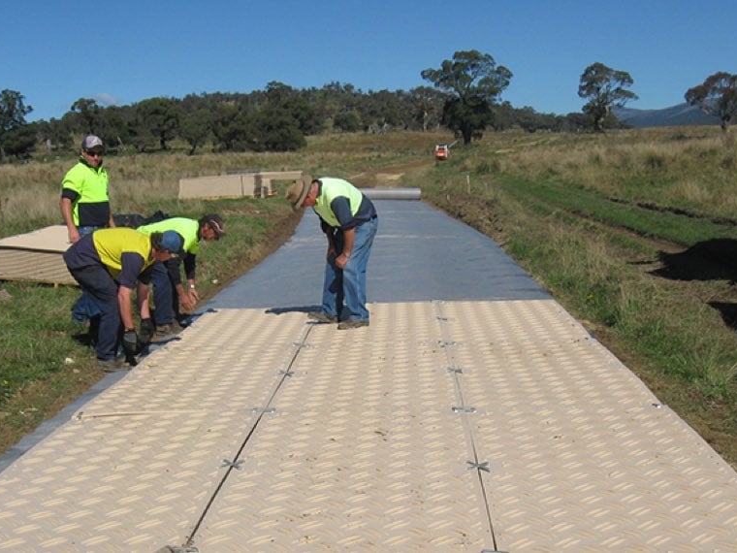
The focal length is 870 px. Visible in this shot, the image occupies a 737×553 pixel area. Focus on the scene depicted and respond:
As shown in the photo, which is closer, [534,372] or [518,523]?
[518,523]

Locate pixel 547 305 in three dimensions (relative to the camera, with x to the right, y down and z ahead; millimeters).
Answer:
(1891, 303, 9325)

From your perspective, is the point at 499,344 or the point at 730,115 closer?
the point at 499,344

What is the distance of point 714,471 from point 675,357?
2.77 meters

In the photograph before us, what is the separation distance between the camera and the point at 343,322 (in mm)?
8466

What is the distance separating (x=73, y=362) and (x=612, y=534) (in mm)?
5031

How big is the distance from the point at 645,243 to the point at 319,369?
10191mm

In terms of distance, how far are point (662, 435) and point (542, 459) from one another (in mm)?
865

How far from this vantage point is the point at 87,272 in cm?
708

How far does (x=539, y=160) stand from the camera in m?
39.3

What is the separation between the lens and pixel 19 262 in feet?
33.4

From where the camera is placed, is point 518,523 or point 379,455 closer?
point 518,523

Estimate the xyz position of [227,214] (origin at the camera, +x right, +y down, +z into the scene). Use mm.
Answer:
(-3057, -1334, 18791)

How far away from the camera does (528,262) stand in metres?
12.6

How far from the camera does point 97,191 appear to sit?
8293 mm

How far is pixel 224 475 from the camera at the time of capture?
486cm

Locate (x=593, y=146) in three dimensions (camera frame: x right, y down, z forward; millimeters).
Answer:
(11071, -6366, 43428)

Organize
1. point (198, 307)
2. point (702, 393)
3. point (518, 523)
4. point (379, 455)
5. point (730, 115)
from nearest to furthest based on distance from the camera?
1. point (518, 523)
2. point (379, 455)
3. point (702, 393)
4. point (198, 307)
5. point (730, 115)

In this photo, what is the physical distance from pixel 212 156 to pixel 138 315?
186 feet

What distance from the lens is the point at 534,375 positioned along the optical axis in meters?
6.75

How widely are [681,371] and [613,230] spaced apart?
35.7 feet

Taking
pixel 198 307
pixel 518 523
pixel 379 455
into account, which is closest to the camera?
pixel 518 523

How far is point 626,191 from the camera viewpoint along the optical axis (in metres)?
25.9
